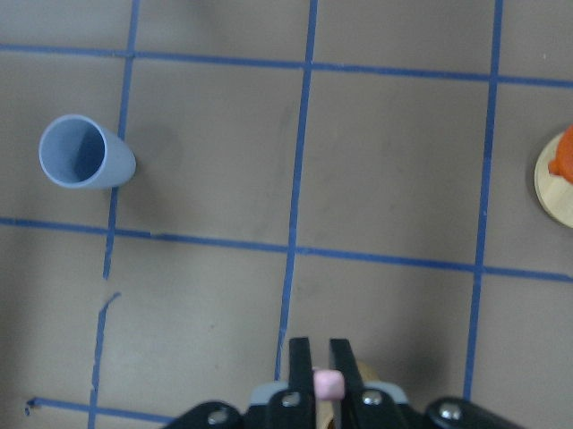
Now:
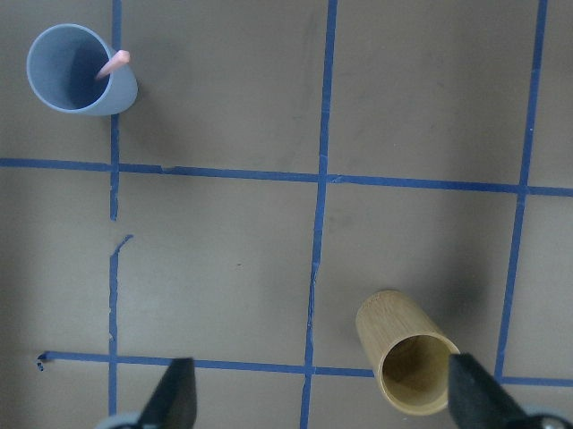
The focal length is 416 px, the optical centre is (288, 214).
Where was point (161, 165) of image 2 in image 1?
[150, 232]
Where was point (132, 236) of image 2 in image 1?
[120, 294]
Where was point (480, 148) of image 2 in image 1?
[437, 228]
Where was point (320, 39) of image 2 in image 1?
[292, 129]
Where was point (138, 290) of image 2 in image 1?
[120, 345]
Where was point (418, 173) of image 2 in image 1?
[379, 249]
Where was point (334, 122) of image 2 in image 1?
[303, 200]
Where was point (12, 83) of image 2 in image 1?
[33, 158]
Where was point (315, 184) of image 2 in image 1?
[285, 254]
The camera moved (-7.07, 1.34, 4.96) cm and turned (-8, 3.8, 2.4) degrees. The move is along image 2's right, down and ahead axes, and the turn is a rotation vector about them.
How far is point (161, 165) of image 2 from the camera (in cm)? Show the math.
Match in image 1: (150, 232)
Lens distortion: small
Without the rotation = (150, 232) rotated by (8, -3.8, -2.4) degrees = (118, 180)
Parallax in x = 118 - 161 = -43 px
Pixels from centre = 118 - 288 = -170 px
Depth = (focal length * move right - pixels from centre * move ahead) / parallax = (416 * (-7.07) - (-170) * 4.96) / (-43) = (-2941.12 - (-843.2)) / (-43) = -2097.92 / (-43) = 48.8 cm
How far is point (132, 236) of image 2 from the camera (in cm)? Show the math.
Match in image 1: (120, 294)
Lens distortion: small
Without the rotation = (120, 294) rotated by (8, -3.8, -2.4) degrees = (93, 244)
Parallax in x = 93 - 132 = -39 px
Pixels from centre = 93 - 288 = -195 px
Depth = (focal length * move right - pixels from centre * move ahead) / parallax = (416 * (-7.07) - (-195) * 4.96) / (-39) = (-2941.12 - (-967.2)) / (-39) = -1973.92 / (-39) = 50.6 cm
